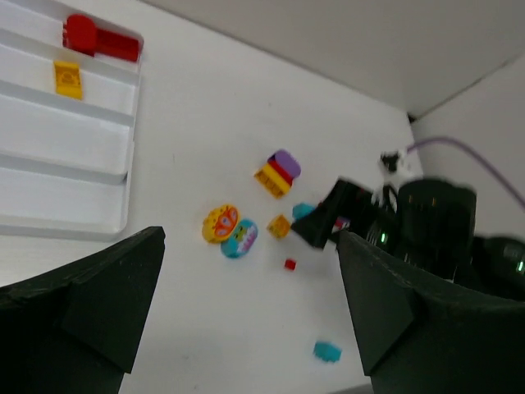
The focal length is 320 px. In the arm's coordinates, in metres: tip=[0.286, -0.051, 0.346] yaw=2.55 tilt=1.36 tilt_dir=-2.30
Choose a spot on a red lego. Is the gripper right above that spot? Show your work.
Red lego: at (290, 263)
Going straight down, the gripper lands at: (117, 307)
Gap right in the picture ≈ 0.263 m
Gap up in the picture ≈ 0.092 m
Picture right, in the arm's axes = (cos(yaw), sin(yaw)) = (cos(2.55), sin(2.55)) = (-0.830, 0.558)
Picture up, in the arm's axes = (-sin(yaw), cos(yaw)) = (-0.558, -0.830)
Move = gap right · picture right + gap up · picture up = 0.263 · (-0.830, 0.558) + 0.092 · (-0.558, -0.830) = (-0.270, 0.070) m
Goal = tip + move = (0.286, -0.051) + (-0.270, 0.070) = (0.016, 0.019) m
Distance to move = √((-0.270)² + 0.070²) = 0.279 m
Lined up (within 0.02 m)? 0.279 ≥ 0.02, so no
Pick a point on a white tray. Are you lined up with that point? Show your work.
White tray: at (66, 148)
Going straight down, the gripper lands at: (117, 307)
Gap right in the picture ≈ -0.105 m
Gap up in the picture ≈ 0.198 m
Picture right, in the arm's axes = (cos(yaw), sin(yaw)) = (cos(2.55), sin(2.55)) = (-0.830, 0.558)
Picture up, in the arm's axes = (-sin(yaw), cos(yaw)) = (-0.558, -0.830)
Move = gap right · picture right + gap up · picture up = -0.105 · (-0.830, 0.558) + 0.198 · (-0.558, -0.830) = (-0.023, -0.223) m
Goal = tip + move = (0.286, -0.051) + (-0.023, -0.223) = (0.263, -0.274) m
Distance to move = √((-0.023)² + (-0.223)²) = 0.224 m
Lined up (within 0.02 m)? 0.224 ≥ 0.02, so no
